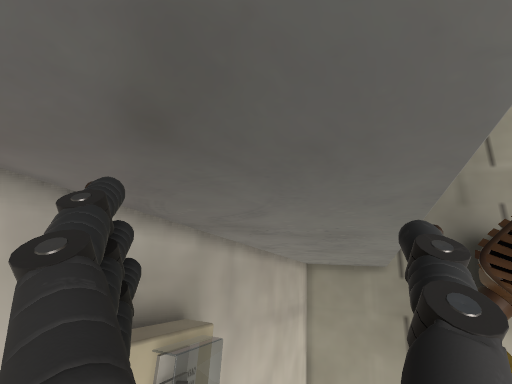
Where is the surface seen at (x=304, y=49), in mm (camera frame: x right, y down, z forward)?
(22, -63, 118)

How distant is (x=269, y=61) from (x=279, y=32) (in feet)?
0.05

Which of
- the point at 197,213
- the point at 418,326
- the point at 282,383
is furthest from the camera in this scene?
the point at 282,383

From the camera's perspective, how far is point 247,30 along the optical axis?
0.11 m

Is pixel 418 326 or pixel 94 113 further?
pixel 94 113

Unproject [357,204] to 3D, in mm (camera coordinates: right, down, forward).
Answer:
(132, 16, 343)

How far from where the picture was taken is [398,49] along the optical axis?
0.12 meters

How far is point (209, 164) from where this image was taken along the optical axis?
248mm

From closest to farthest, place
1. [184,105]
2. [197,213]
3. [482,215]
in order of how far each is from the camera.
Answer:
1. [184,105]
2. [197,213]
3. [482,215]

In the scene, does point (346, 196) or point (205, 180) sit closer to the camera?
point (205, 180)

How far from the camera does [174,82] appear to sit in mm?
143

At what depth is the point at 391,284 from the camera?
1.46 metres

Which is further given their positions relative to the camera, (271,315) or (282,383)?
(282,383)

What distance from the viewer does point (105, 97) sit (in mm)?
160

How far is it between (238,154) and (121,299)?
0.14 metres

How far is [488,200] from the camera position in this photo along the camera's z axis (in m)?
1.41

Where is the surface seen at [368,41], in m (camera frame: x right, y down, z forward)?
(0.047, -0.064, 0.112)

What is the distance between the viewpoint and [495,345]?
68 mm

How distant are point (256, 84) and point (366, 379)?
1.71 meters

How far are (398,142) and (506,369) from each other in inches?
6.02

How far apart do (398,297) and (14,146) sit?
1663 millimetres

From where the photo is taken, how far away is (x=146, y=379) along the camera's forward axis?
368mm

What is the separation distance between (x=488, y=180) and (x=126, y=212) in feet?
5.84
